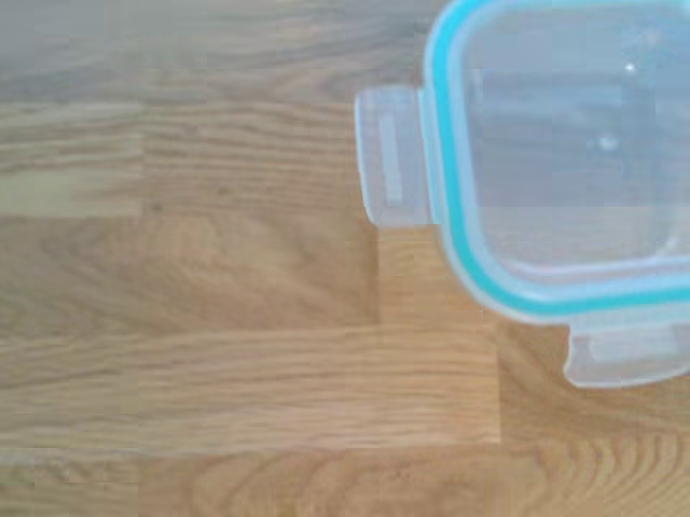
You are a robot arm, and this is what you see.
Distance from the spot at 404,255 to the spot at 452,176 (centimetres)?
roughly 4.1 centimeters

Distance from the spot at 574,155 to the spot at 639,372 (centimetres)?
roughly 9.8 centimeters

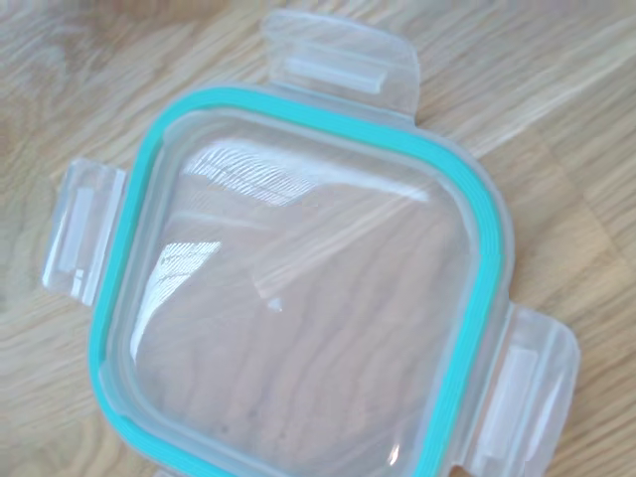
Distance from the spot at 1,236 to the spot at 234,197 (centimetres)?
roughly 10.0 centimeters

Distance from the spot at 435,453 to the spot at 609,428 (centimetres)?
roughly 4.8 centimeters

